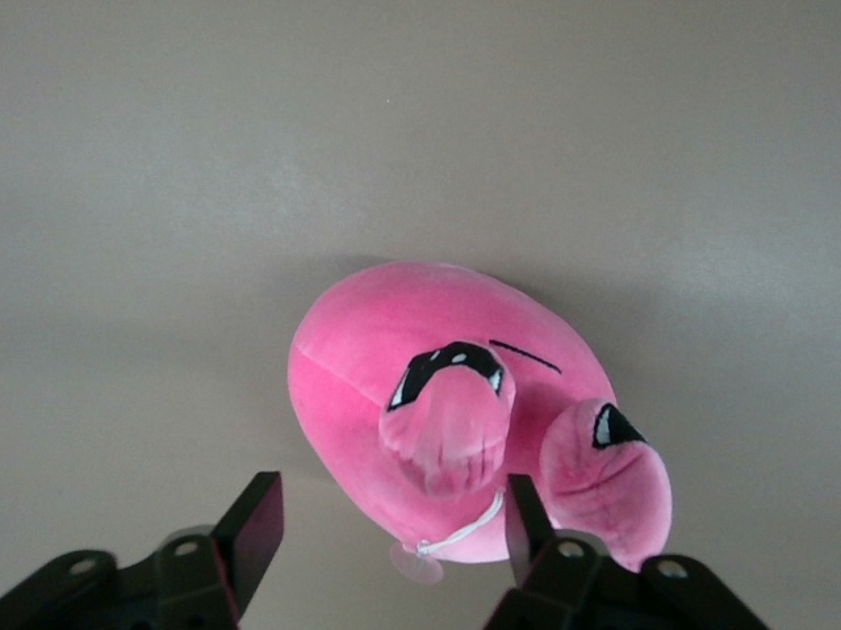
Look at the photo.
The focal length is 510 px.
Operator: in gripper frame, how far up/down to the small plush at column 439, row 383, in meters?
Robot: up by 0.041
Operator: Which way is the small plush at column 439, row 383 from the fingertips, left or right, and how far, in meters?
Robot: right by 0.015
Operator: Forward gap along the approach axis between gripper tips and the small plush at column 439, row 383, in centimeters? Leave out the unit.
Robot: 0.6
